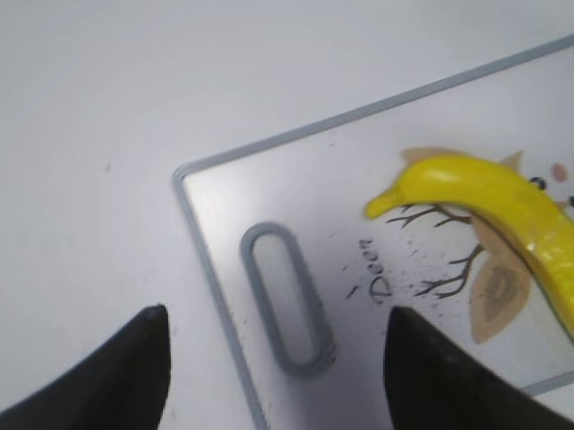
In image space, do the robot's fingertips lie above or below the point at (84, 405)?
above
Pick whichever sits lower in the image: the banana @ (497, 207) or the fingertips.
the fingertips
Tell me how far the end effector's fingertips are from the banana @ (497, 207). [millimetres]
~234 mm
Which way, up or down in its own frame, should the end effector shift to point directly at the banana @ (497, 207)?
down
